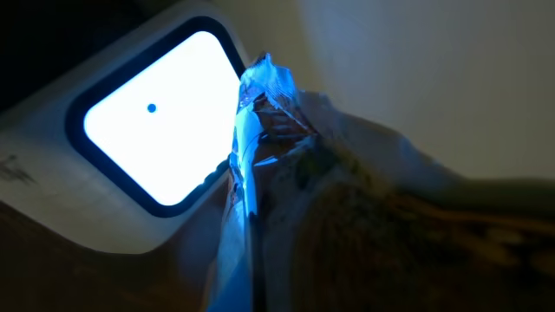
<question>How far from the camera would you say the spot at pixel column 163, row 190 is?
(1) 5 inches (2) 3 inches</question>
<answer>1</answer>
<question>Please give distance of the spot at pixel column 141, row 81 from the spot at pixel column 436, row 42.
(1) 6 inches (2) 2 inches (3) 3 inches (4) 1 inch</question>
<answer>1</answer>
<question>What depth would a depth sensor at the camera report for the spot at pixel column 153, row 87?
(1) 5 inches (2) 38 inches (3) 10 inches (4) 19 inches</question>
<answer>1</answer>
